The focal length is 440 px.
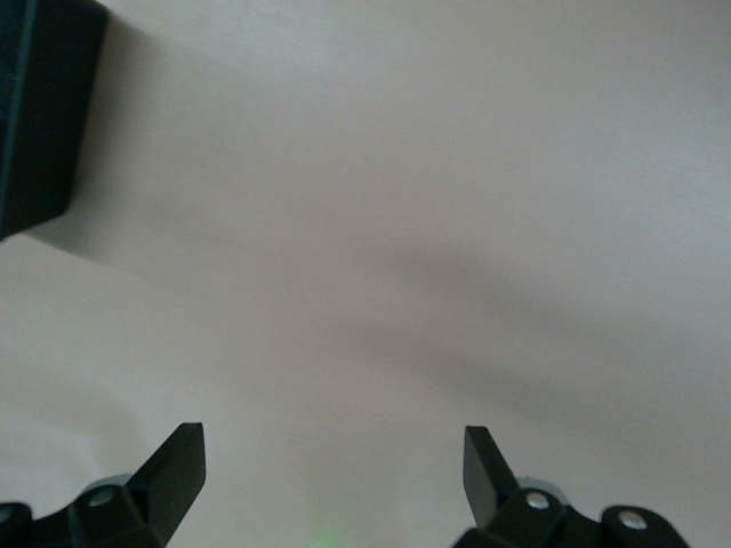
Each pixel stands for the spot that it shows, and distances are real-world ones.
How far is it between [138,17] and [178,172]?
0.147 m

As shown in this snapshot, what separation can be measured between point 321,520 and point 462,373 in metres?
0.289

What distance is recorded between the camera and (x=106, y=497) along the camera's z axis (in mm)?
106

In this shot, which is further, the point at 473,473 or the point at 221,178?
the point at 221,178

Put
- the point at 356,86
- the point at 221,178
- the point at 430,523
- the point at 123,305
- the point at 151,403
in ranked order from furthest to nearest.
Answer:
the point at 430,523, the point at 151,403, the point at 123,305, the point at 221,178, the point at 356,86

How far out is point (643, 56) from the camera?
1.334ft

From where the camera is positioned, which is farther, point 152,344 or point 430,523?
point 430,523

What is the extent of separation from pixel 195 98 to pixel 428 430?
456mm

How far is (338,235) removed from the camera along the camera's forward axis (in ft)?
1.555

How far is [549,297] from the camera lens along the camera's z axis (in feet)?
1.585

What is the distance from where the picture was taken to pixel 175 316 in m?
0.514

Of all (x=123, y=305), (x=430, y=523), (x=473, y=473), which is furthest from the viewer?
(x=430, y=523)

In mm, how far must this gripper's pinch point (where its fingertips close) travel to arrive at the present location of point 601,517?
91

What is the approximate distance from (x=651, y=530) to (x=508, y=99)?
407 millimetres

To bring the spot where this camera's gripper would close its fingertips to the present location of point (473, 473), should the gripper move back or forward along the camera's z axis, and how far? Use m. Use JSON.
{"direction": "back", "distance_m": 0.028}

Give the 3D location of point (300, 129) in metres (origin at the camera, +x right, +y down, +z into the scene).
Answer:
(-0.068, -0.147, 0.443)

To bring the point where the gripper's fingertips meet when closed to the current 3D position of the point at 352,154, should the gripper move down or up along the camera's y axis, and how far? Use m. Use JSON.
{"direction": "up", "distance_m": 0.182}

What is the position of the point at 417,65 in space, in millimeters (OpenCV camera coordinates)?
(47, -200, 419)

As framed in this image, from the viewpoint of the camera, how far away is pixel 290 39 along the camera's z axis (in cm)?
41.8

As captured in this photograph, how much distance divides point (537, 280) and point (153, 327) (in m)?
0.442

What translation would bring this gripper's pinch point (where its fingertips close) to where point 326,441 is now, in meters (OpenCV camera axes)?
(-0.043, 0.149, 0.393)

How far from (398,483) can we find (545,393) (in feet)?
0.725

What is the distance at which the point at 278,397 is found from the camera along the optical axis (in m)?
0.541

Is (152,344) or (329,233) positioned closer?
(329,233)

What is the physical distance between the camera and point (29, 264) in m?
0.502

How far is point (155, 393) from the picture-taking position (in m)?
0.548

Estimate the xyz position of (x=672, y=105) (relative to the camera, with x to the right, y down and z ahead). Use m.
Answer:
(0.290, -0.163, 0.418)
